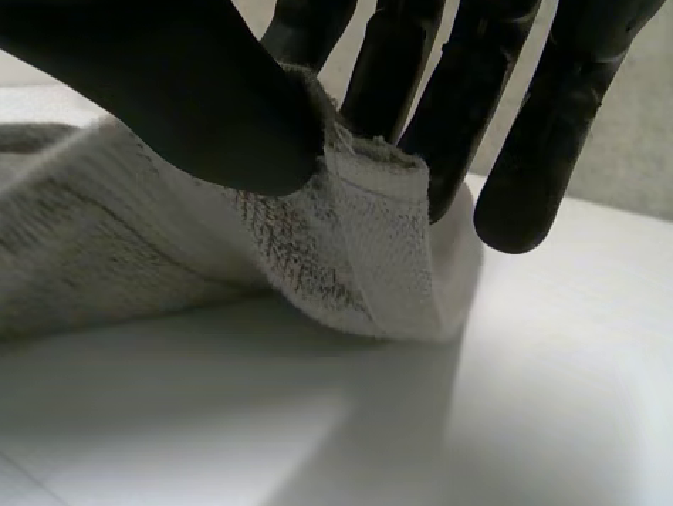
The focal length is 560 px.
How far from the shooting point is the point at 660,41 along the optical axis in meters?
0.509

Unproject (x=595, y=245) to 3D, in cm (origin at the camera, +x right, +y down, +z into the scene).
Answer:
(21.5, -0.6, 46.4)

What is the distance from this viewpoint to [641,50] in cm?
51.8

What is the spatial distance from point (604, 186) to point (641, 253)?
0.448 ft

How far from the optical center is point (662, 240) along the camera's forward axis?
1.587 ft

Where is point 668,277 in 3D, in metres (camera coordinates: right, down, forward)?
(0.245, 0.018, 0.412)

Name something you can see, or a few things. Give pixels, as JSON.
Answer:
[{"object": "towel", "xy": [355, 245]}]

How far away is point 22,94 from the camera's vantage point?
815mm

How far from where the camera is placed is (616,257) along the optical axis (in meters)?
0.445

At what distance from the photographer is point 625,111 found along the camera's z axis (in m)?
0.540

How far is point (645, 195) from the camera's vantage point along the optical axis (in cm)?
55.2

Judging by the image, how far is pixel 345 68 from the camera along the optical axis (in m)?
0.680
